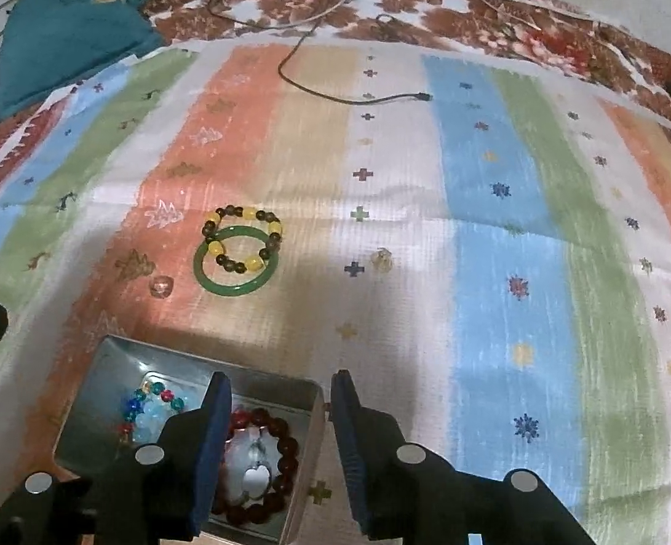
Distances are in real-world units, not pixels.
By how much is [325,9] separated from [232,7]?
21.4 cm

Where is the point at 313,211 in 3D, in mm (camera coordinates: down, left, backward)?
(-55, 19, -338)

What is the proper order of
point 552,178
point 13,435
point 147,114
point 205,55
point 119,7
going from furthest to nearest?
1. point 119,7
2. point 205,55
3. point 147,114
4. point 552,178
5. point 13,435

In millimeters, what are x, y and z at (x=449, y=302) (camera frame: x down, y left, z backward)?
(22, -88, -282)

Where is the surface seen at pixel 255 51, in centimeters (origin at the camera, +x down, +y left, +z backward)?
(-37.0, 12.1, -54.4)

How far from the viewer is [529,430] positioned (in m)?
0.22

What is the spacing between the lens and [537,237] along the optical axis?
0.32m

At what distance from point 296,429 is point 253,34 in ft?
2.21

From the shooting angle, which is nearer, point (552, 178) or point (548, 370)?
point (548, 370)

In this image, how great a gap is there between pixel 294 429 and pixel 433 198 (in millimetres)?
237

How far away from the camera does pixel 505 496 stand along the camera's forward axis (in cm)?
6.4

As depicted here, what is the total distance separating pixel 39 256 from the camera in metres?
0.31

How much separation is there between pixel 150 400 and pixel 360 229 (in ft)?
0.71

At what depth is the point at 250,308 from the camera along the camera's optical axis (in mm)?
283

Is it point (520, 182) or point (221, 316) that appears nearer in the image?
point (221, 316)

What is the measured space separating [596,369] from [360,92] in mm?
418

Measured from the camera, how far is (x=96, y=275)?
0.960ft

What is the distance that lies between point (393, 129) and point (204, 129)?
22.6 centimetres

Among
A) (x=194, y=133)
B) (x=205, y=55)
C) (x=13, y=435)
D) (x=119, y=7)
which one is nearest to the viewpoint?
(x=13, y=435)

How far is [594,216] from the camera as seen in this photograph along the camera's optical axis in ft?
1.13

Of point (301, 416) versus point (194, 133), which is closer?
point (301, 416)

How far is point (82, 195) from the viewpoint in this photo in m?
0.36

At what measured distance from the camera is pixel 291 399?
0.21 metres
